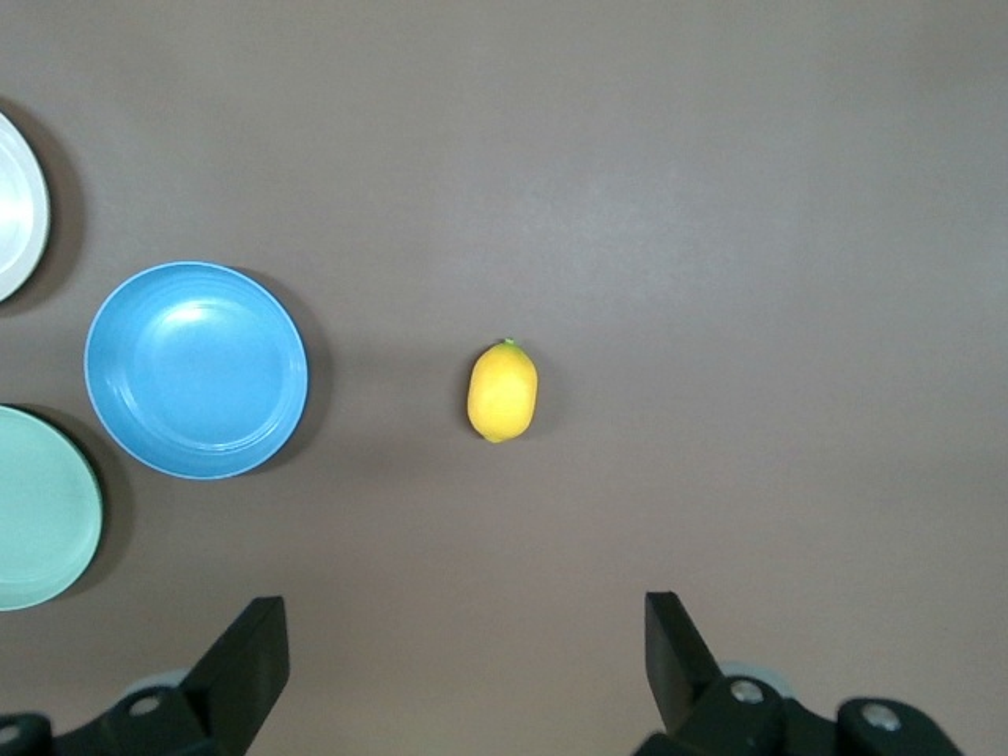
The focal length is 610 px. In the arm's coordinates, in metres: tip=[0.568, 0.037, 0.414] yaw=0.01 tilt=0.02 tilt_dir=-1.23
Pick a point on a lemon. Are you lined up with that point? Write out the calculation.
Lemon: at (506, 378)
Spot straight below the gripper: (488, 393)
Offset right in the image ~ 0.016 m
Offset up in the image ~ 0.012 m
Image right, in the arm's axes = (cos(yaw), sin(yaw)) = (cos(0.01), sin(0.01)) = (1.000, 0.010)
Image up, in the arm's axes = (-sin(yaw), cos(yaw)) = (-0.010, 1.000)
Move = offset right * image right + offset up * image up = 0.016 * (1.000, 0.010) + 0.012 * (-0.010, 1.000) = (0.016, 0.012) m
Target = tip + move = (0.568, 0.037) + (0.016, 0.012) = (0.584, 0.049) m
Length of the move = sqrt(0.016**2 + 0.012**2) = 0.02000 m
Lined up (within 0.02 m)? 0.02000 >= 0.02, so no
